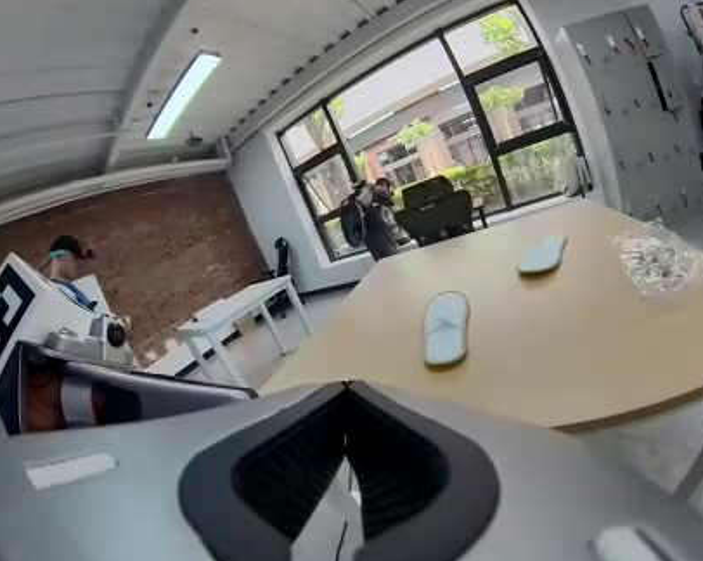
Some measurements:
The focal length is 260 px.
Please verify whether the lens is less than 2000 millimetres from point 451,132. no
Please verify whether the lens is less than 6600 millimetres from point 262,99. yes
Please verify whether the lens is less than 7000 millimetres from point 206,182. yes
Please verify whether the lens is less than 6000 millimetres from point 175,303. yes
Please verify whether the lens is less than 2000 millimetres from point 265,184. no
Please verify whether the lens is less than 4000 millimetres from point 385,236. yes
